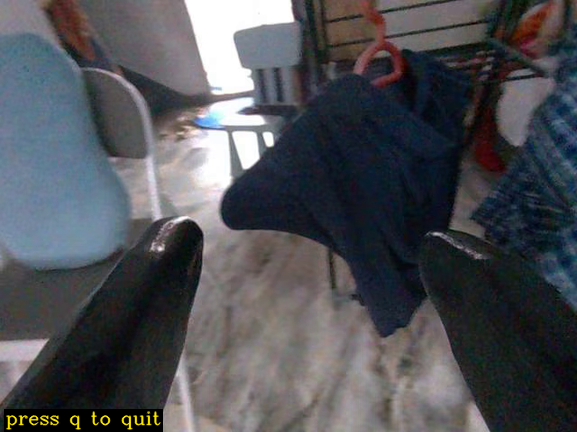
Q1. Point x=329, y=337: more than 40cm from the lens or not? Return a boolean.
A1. true

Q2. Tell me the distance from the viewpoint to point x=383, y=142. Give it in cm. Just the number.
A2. 32.0

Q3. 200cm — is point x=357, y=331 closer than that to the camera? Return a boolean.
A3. true

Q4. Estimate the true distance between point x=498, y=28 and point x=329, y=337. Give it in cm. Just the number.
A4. 99.4

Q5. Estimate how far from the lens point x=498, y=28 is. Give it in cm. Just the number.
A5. 105.0

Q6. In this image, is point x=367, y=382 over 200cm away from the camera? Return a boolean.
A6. false

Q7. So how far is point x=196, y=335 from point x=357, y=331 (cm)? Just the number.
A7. 40.5

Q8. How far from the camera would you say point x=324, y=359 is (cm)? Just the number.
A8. 83.2

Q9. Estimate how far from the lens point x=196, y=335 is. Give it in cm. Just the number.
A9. 92.9

